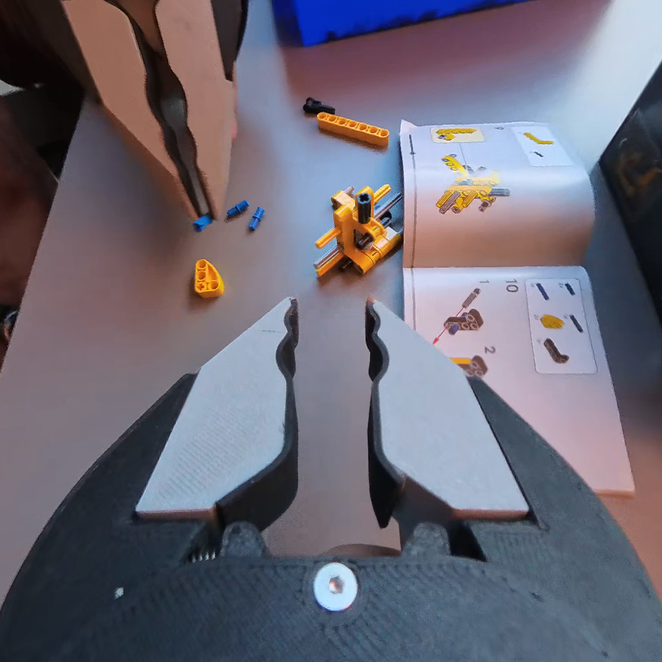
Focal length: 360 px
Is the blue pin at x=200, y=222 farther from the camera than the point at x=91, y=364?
nope
